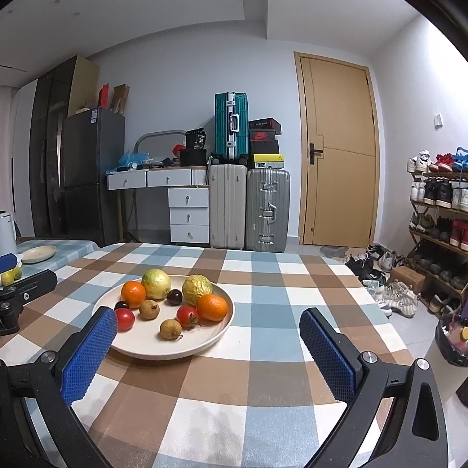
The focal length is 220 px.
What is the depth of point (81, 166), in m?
1.86
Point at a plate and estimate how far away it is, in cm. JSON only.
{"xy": [143, 341], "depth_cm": 25.2}
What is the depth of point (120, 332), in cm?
26.6
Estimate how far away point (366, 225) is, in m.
2.07
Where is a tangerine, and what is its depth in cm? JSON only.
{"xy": [211, 307], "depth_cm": 28.3}
